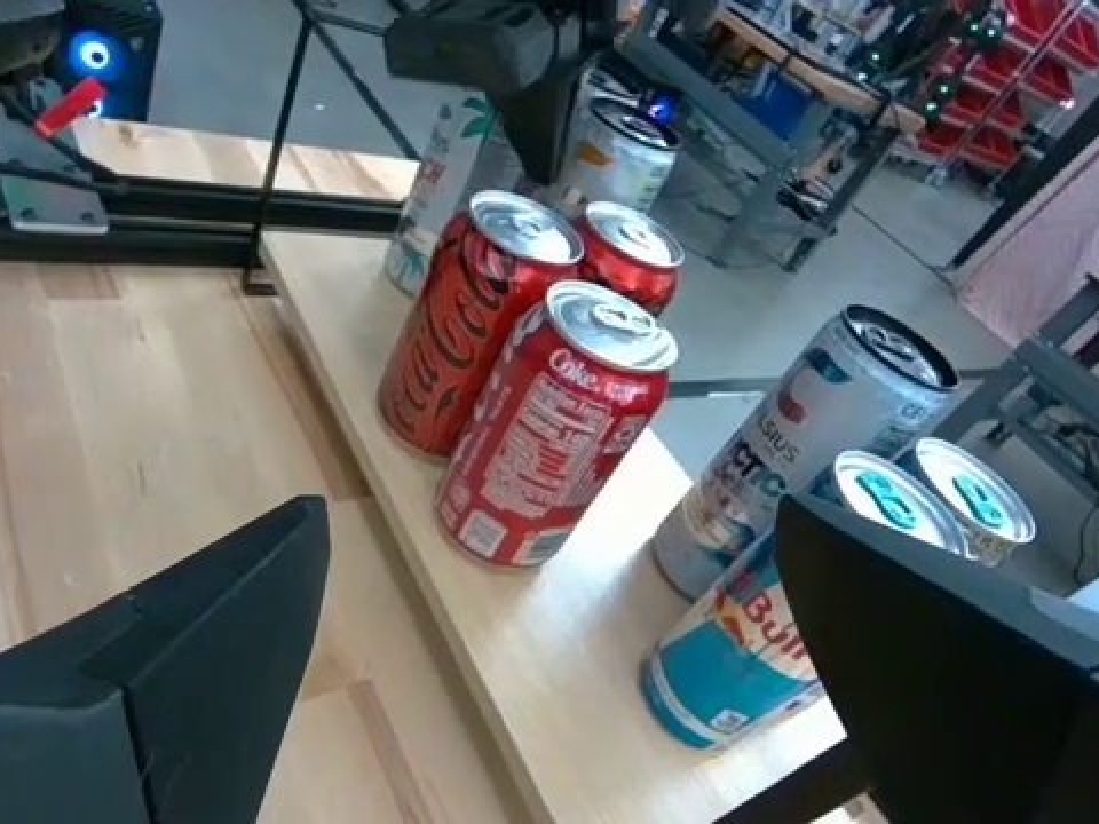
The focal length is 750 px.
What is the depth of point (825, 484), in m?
0.256
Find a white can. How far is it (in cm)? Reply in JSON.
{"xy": [866, 385], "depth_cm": 29.2}
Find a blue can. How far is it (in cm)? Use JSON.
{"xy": [729, 667], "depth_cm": 28.4}
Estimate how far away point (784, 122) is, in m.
3.180
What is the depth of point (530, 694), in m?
0.301
